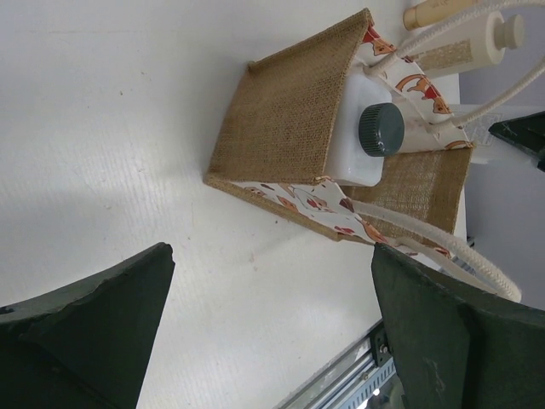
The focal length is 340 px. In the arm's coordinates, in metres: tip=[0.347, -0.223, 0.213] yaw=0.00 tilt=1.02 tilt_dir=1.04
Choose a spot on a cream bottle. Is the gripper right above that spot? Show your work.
Cream bottle: pixel (475, 44)
Going straight down, the gripper lands at: (139, 218)
Error right in the image ≈ 0.389 m
Error up in the image ≈ 0.216 m
Image right, in the arm's axes = (cos(yaw), sin(yaw)) = (cos(0.00), sin(0.00)) = (1.000, 0.000)
Image up, in the arm's axes = (-sin(yaw), cos(yaw)) = (0.000, 1.000)
Move = error right × image right + error up × image up = 0.389 × (1.000, 0.000) + 0.216 × (0.000, 1.000) = (0.389, 0.216) m
Goal = tip + move = (0.347, -0.223) + (0.389, 0.216) = (0.736, -0.007) m
Length of the move = √(0.389² + 0.216²) = 0.445 m
Lined up (within 0.02 m)? 0.445 ≥ 0.02, so no
